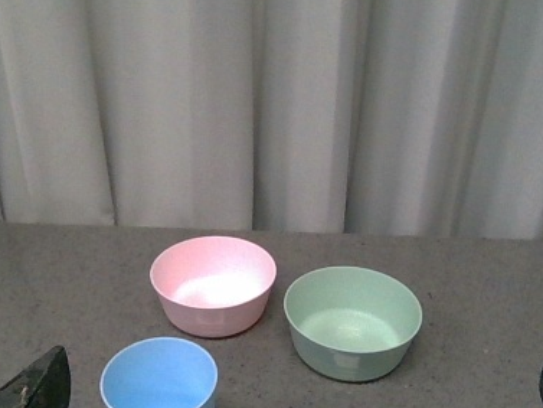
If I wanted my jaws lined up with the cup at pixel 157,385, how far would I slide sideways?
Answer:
Left 2.9 inches.
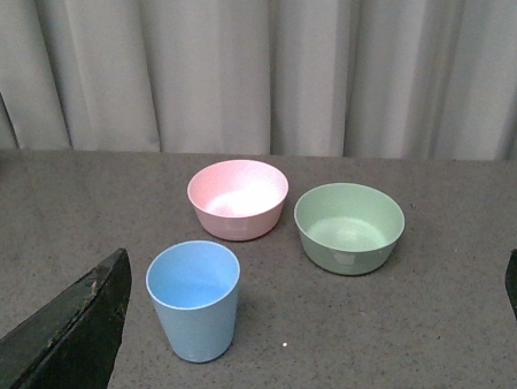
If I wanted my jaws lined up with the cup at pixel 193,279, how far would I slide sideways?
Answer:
Left 3.1 inches.
